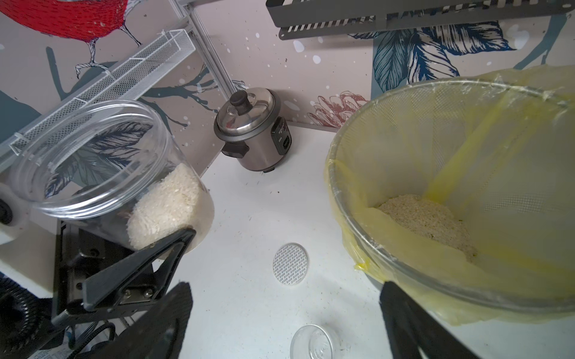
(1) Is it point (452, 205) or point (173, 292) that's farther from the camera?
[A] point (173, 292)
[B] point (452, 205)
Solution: B
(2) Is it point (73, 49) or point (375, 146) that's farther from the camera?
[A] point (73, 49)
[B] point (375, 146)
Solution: A
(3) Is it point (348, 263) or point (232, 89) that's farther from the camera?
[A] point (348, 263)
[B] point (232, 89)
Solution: B
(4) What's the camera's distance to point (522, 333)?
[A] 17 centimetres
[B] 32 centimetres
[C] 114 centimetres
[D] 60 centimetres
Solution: B
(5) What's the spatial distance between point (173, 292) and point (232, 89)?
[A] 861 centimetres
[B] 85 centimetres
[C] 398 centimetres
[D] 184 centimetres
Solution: B
